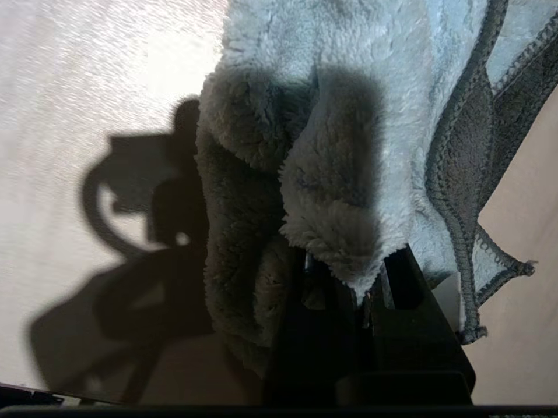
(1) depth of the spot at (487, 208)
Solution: Around 148 mm.
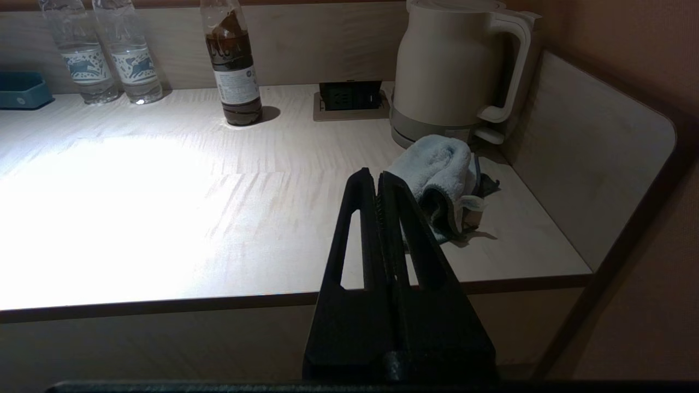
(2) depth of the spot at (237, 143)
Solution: Around 538 mm.
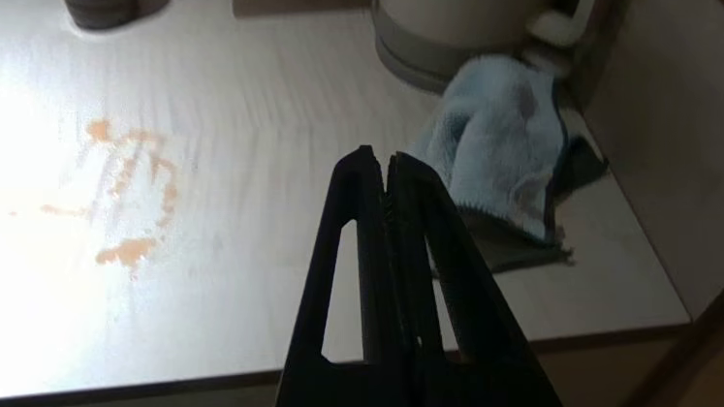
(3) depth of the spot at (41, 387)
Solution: Around 340 mm.
